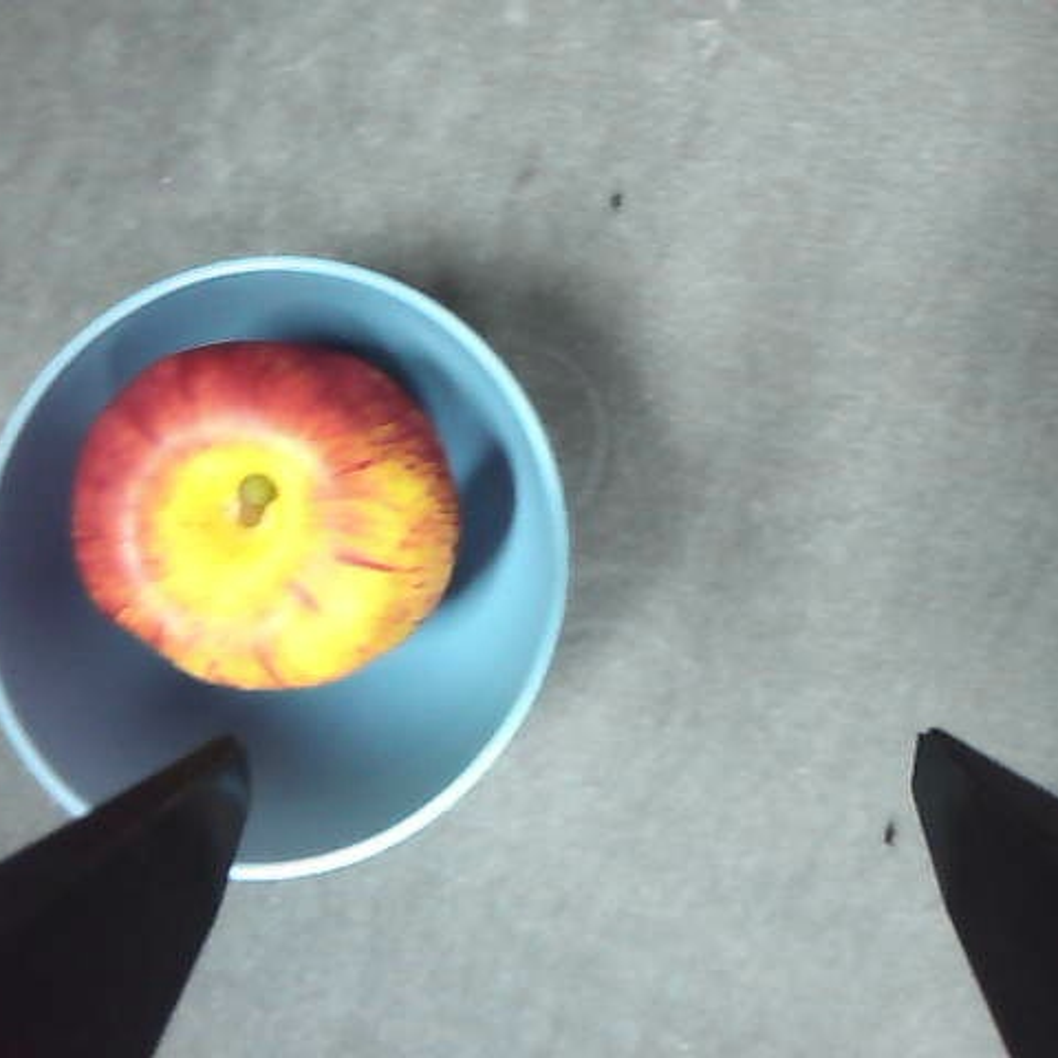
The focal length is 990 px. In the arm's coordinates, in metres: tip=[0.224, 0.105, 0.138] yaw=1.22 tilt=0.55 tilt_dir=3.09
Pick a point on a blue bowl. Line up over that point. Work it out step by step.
Blue bowl: at (439, 779)
Where the gripper would land: (664, 723)
Error right in the picture ≈ -0.039 m
Error up in the picture ≈ -0.009 m
Picture right, in the arm's axes = (cos(yaw), sin(yaw)) = (cos(1.22), sin(1.22)) = (0.344, 0.939)
Picture up, in the arm's axes = (-sin(yaw), cos(yaw)) = (-0.939, 0.344)
Move = error right × picture right + error up × picture up = -0.039 × (0.344, 0.939) + (-0.009) × (-0.939, 0.344) = (-0.005, -0.040) m
Target = tip + move = (0.224, 0.105) + (-0.005, -0.040) = (0.219, 0.065) m
Distance to move = √((-0.005)² + (-0.040)²) = 0.040 m
Lined up before the move (within 0.02 m)? 0.040 ≥ 0.02, so no
